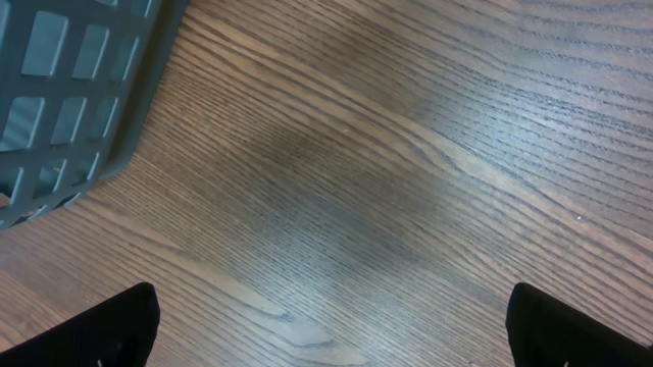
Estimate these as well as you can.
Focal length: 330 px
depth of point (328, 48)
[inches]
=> 8.2 inches
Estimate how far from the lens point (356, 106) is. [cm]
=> 21.0 centimeters
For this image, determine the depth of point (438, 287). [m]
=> 0.220 meters
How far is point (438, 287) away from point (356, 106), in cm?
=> 13.1 centimeters
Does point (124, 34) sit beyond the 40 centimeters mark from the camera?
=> No
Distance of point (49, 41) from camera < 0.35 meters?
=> Yes
